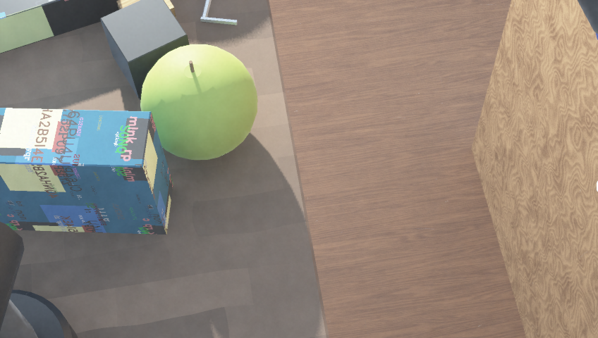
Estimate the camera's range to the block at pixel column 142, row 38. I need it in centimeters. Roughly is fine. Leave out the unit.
66
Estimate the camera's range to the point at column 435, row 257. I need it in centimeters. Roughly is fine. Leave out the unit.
151
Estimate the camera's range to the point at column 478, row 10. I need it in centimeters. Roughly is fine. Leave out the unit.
176
